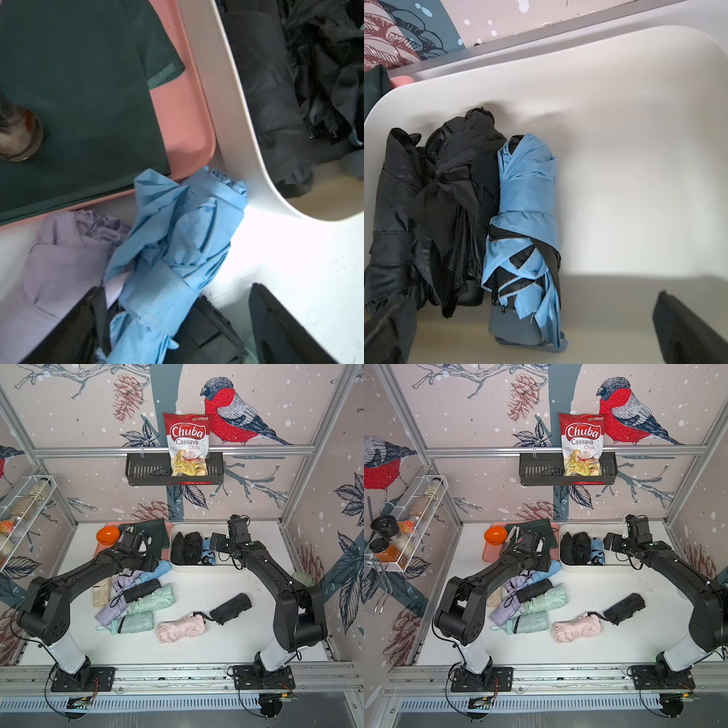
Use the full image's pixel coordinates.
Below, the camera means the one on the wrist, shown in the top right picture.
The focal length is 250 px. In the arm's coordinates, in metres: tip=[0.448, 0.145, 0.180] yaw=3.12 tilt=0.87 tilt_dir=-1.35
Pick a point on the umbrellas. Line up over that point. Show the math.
Umbrellas: pixel (443, 195)
Spot straight below the gripper: (579, 284)
Error right in the picture ≈ -0.114 m
Error up in the picture ≈ 0.071 m
Picture right, in the arm's axes = (cos(yaw), sin(yaw)) = (cos(3.12), sin(3.12)) = (-1.000, 0.022)
Picture up, in the arm's axes = (-sin(yaw), cos(yaw)) = (-0.022, -1.000)
Move = error right · picture right + error up · picture up = -0.114 · (-1.000, 0.022) + 0.071 · (-0.022, -1.000) = (0.112, -0.074) m
New position = tip + move = (0.448, 0.145) + (0.112, -0.074) = (0.560, 0.071) m
Distance to move = √(0.112² + (-0.074)²) = 0.134 m
Lined up to begin with (within 0.02 m)? 0.134 ≥ 0.02, so no
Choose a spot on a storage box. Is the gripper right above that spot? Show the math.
Storage box: pixel (656, 90)
Spot straight below the gripper: (579, 284)
Error right in the picture ≈ 0.094 m
Error up in the picture ≈ 0.180 m
Picture right, in the arm's axes = (cos(yaw), sin(yaw)) = (cos(3.12), sin(3.12)) = (-1.000, 0.022)
Picture up, in the arm's axes = (-sin(yaw), cos(yaw)) = (-0.022, -1.000)
Move = error right · picture right + error up · picture up = 0.094 · (-1.000, 0.022) + 0.180 · (-0.022, -1.000) = (-0.098, -0.178) m
New position = tip + move = (0.448, 0.145) + (-0.098, -0.178) = (0.350, -0.033) m
Distance to move = √((-0.098)² + (-0.178)²) = 0.203 m
Lined up (within 0.02 m)? 0.203 ≥ 0.02, so no
